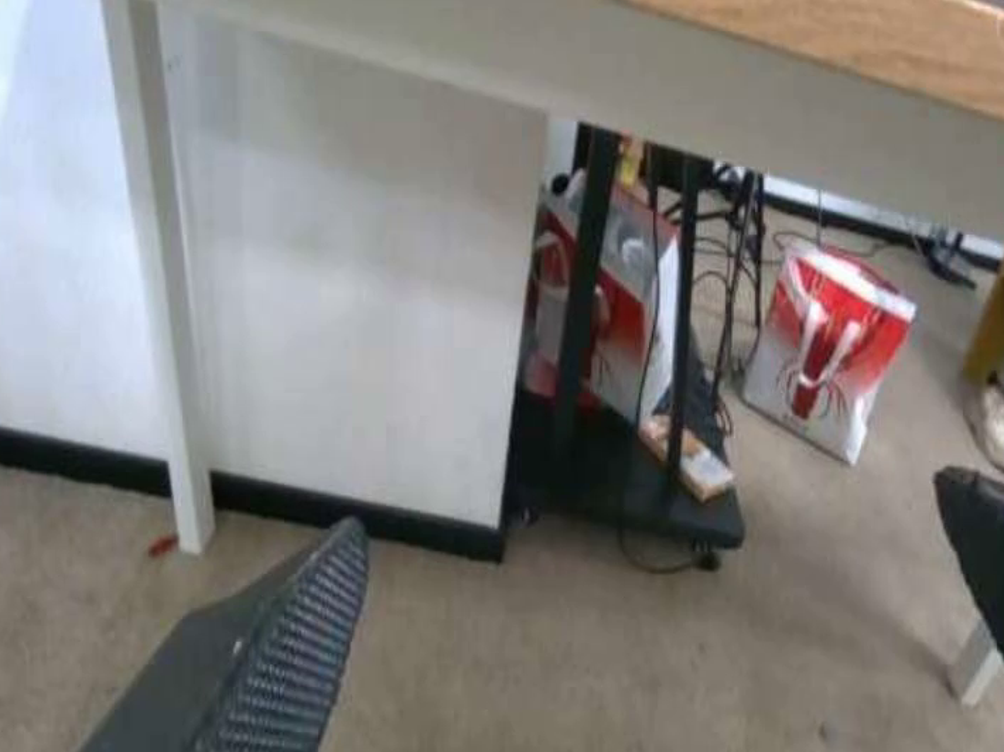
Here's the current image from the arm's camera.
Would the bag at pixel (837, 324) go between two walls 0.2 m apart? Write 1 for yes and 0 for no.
0
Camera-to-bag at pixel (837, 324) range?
Approximately 1.5 m.
